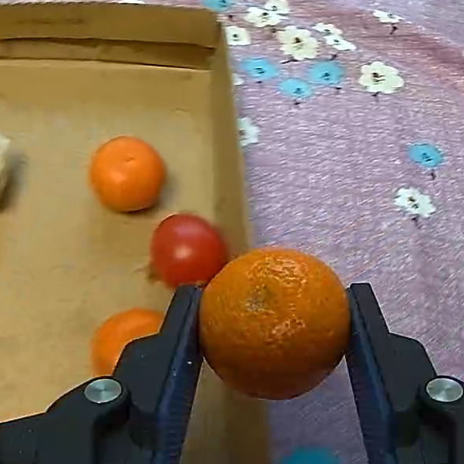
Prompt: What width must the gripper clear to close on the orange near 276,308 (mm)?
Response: It's about 34 mm across.

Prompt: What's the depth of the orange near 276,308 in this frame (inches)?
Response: That's 4.0 in.

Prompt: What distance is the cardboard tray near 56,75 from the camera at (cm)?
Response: Estimated at 25.9 cm.

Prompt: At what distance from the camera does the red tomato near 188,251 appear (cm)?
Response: 18.1 cm, roughly.

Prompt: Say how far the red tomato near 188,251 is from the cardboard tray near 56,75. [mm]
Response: Around 149 mm.

